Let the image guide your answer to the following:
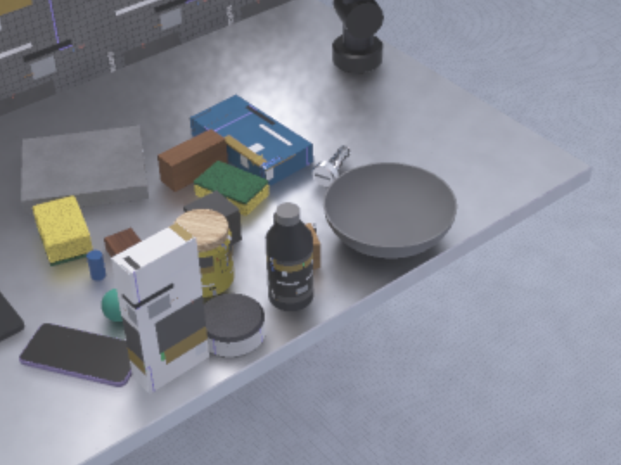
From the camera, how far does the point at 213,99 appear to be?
175.6 centimetres

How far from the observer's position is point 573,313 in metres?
2.597

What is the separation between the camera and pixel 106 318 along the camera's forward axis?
138.0cm

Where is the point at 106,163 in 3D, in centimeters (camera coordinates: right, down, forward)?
(-30.2, -10.2, 158.6)

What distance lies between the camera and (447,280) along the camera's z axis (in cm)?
268.9

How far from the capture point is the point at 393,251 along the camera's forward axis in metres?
1.401

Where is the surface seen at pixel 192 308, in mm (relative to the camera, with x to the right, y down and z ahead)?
(-138, 89, 1257)

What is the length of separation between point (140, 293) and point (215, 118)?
532mm

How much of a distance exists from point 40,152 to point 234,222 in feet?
1.148

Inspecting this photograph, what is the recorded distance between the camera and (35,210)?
1.487 m

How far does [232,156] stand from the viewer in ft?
5.285

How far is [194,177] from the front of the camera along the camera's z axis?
1585 millimetres

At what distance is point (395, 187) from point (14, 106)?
26.50 inches
